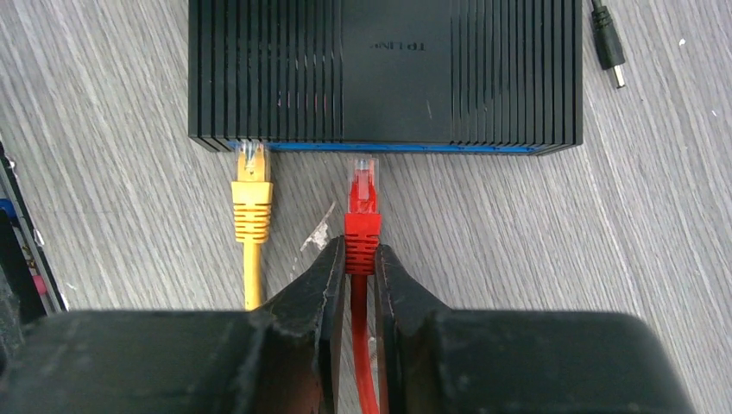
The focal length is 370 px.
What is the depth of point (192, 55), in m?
0.120
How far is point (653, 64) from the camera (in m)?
0.170
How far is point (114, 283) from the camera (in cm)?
14.3
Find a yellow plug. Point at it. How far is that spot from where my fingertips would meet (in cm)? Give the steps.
Where the fingertips would meet: pixel (360, 250), depth ≈ 14.9 cm
Yellow plug: pixel (252, 185), depth ≈ 13.3 cm
Ahead = object depth - fingertip depth = 13.3 - 14.9 = -1.6 cm
Right of the fingertips ≈ -3.8 cm
Down from the fingertips ≈ -2.5 cm
Straight-line distance = sqrt(ahead^2 + right^2 + down^2) = sqrt((-1.6)^2 + (-3.8)^2 + (-2.5)^2) = 4.8 cm
